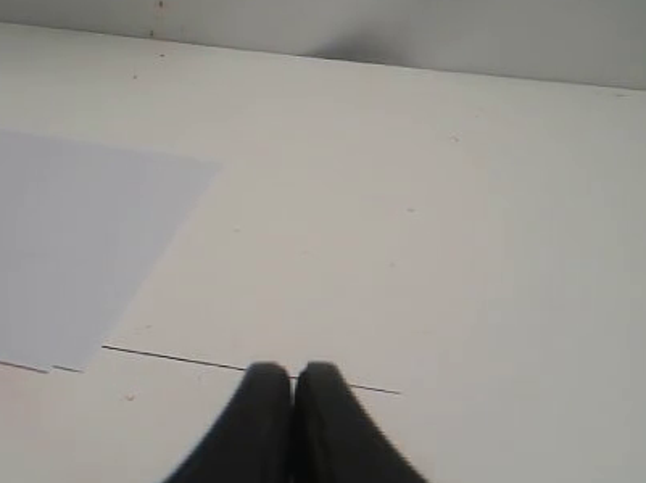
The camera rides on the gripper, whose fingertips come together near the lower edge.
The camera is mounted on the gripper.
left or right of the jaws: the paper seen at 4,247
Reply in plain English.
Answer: The paper seen at 4,247 lies to the gripper's left.
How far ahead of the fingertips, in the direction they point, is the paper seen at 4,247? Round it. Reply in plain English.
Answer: Projected onto the approach axis, the distance from the fingertips to the paper seen at 4,247 comes to 33 cm.
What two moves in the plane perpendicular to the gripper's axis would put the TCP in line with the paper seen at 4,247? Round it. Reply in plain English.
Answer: The sideways and vertical offset from the gripper's axis to the paper seen at 4,247 is 16 cm left and 9 cm down.
